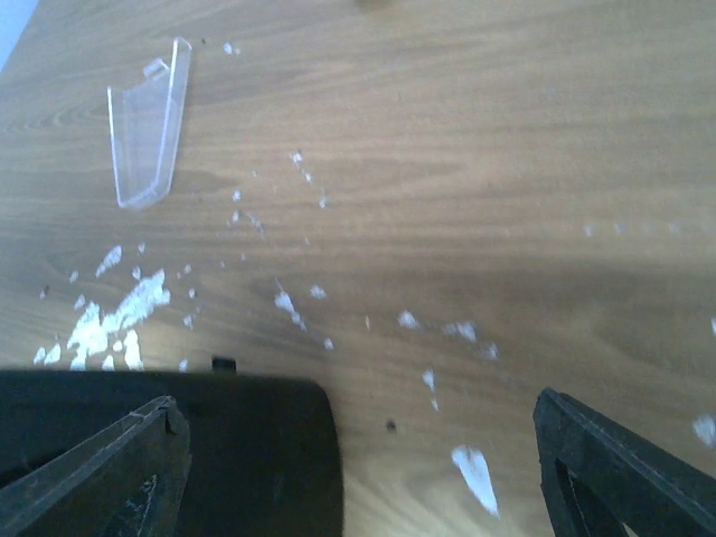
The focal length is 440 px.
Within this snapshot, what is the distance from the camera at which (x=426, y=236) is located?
0.633 feet

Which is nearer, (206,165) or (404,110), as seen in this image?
(404,110)

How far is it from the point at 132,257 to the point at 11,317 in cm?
13.7

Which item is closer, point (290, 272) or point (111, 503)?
point (111, 503)

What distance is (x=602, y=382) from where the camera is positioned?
14.4 centimetres

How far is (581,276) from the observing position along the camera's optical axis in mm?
158

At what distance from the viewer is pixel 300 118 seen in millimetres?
260

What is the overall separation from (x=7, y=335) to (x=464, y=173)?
358 mm

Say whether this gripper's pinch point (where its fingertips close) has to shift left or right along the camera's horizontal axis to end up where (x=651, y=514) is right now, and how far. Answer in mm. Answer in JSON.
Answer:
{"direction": "right", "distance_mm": 39}

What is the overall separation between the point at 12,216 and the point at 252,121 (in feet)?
0.930

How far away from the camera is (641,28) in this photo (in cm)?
18.0

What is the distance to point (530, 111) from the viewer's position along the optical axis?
7.50 inches

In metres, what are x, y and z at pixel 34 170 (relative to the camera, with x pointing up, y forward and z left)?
(0.096, 0.415, 0.312)

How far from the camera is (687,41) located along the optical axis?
0.555ft

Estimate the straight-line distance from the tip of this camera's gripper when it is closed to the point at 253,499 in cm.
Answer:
6.9

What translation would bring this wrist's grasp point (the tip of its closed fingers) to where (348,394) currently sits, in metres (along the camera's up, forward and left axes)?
(-0.019, 0.089, 0.005)

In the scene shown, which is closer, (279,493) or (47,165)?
(279,493)

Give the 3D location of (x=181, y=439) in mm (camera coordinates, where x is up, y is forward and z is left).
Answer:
(-36, 92, 38)

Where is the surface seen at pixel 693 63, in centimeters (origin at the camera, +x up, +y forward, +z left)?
(7.9, 16.5, -12.7)

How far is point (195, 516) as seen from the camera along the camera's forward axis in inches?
4.85

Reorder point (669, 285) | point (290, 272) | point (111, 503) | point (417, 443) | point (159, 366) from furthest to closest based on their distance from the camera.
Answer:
point (159, 366) > point (290, 272) > point (417, 443) > point (669, 285) > point (111, 503)

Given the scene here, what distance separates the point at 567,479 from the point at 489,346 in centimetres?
8.4

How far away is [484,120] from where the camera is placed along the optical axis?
7.87 inches

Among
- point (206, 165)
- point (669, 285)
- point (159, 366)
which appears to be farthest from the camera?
point (206, 165)

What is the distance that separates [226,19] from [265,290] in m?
0.246

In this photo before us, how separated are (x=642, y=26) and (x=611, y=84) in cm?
2.9

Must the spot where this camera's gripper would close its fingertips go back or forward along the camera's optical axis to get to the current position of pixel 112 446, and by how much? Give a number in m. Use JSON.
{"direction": "back", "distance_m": 0.027}
